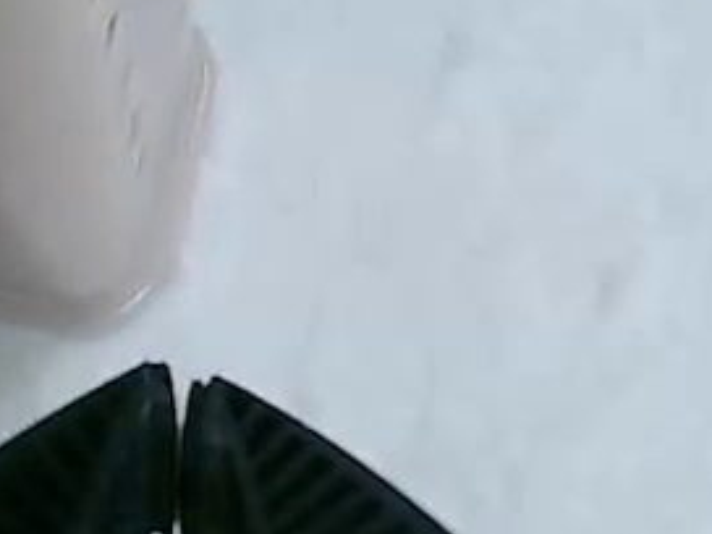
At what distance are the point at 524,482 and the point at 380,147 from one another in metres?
0.074

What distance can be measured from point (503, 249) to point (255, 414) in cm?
12.3

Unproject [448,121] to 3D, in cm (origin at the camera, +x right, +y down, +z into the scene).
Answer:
(1.9, -3.1, 25.0)

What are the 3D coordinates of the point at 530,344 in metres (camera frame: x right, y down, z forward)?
(0.035, 0.015, 0.240)

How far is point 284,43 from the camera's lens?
253mm

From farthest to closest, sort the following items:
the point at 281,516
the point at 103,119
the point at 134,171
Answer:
the point at 134,171 → the point at 103,119 → the point at 281,516

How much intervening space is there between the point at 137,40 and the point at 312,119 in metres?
0.078

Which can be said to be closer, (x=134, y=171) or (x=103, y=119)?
(x=103, y=119)

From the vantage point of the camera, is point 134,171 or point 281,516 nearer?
point 281,516

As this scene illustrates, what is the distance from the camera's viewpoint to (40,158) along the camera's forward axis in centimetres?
15.6

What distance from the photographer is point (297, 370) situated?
23.6 cm

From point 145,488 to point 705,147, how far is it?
166 mm

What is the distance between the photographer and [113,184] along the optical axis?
0.184 m

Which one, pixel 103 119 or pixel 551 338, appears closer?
pixel 103 119

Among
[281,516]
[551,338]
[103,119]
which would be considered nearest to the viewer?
[281,516]

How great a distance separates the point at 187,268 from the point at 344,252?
0.032m

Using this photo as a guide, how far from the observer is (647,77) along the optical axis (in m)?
0.256

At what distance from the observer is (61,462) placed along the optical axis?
117 millimetres

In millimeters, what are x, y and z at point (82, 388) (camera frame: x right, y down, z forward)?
(-55, 24, 232)

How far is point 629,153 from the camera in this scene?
251mm

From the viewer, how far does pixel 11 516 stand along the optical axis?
107 millimetres

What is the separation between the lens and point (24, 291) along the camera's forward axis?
220 millimetres

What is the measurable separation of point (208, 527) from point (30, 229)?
2.85 inches
